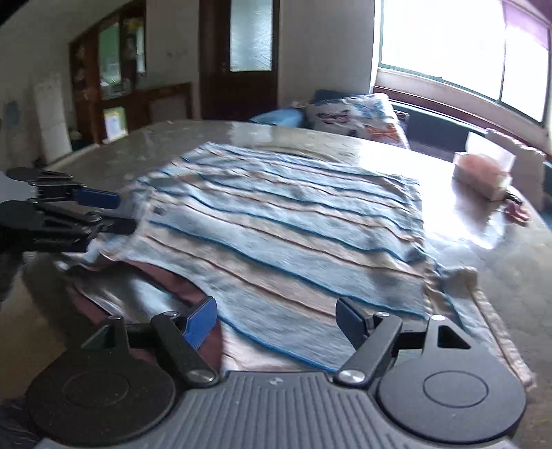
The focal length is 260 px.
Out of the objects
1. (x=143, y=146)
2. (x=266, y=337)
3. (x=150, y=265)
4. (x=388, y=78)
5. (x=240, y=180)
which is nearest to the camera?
(x=266, y=337)

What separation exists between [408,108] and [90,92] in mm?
3881

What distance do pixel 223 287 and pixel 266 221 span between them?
9.9 centimetres

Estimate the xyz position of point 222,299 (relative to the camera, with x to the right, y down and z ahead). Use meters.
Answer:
(-0.041, 0.046, 0.190)

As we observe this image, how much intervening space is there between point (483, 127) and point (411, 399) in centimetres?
233.4

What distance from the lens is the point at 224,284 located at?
0.201 meters

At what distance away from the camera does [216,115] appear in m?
2.436

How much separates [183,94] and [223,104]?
18.81 inches

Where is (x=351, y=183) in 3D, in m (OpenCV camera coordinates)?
(0.110, -0.082, 0.362)

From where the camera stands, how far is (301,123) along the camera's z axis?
147.3cm

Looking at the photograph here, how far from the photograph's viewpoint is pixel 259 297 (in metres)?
0.193

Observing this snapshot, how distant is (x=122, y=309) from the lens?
182 mm

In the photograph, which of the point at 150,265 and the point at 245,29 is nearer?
the point at 150,265

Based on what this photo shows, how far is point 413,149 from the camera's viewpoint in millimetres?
1371

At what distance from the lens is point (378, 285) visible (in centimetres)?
20.2

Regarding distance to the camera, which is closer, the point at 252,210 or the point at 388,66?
the point at 252,210

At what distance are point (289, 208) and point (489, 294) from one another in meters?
0.251

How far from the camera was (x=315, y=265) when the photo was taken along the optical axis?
8.77 inches

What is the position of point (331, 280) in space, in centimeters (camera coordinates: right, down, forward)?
(4.6, 3.5, 20.7)

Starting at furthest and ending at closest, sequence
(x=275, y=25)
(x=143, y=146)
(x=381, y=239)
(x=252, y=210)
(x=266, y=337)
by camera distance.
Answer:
(x=275, y=25), (x=143, y=146), (x=252, y=210), (x=381, y=239), (x=266, y=337)

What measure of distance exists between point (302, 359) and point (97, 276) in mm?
205

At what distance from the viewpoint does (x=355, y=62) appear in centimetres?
158.4

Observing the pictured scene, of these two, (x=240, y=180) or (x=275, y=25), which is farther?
(x=275, y=25)
